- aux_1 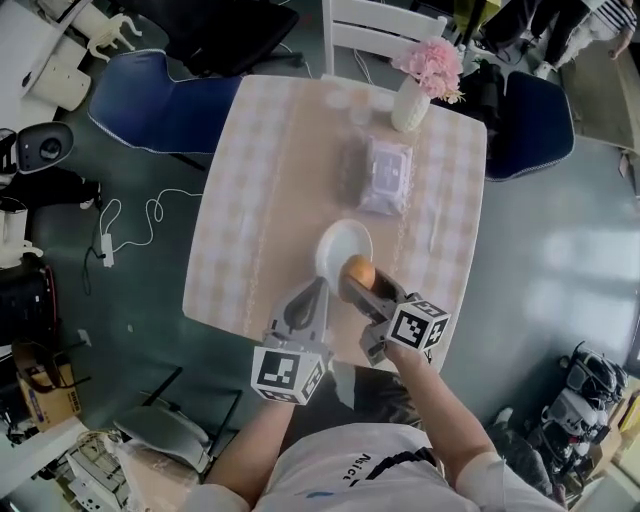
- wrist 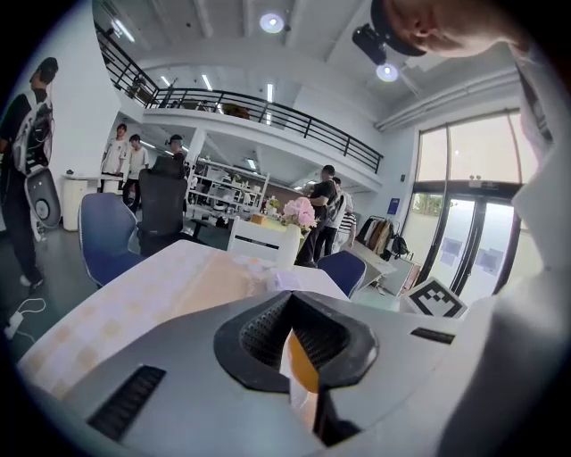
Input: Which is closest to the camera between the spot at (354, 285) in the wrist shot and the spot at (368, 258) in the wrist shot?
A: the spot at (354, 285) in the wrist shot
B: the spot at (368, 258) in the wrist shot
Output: A
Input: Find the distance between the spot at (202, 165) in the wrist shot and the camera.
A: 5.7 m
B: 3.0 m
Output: B
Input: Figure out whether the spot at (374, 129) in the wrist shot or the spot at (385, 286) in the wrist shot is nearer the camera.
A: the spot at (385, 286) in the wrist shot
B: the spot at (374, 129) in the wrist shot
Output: A
